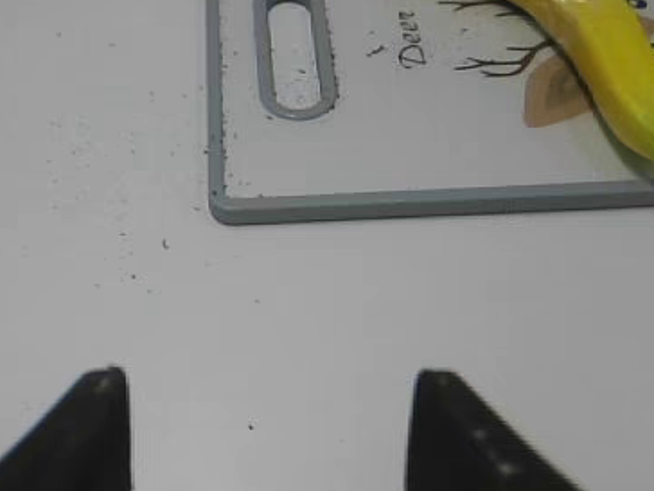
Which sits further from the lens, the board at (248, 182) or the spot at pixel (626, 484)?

the board at (248, 182)

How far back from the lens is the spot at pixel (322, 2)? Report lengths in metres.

0.496 m

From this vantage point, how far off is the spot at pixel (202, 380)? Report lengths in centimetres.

36.3 cm

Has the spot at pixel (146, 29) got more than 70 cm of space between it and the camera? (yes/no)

no

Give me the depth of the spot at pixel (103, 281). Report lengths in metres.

0.391 m

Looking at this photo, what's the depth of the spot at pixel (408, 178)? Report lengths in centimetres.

42.2 cm

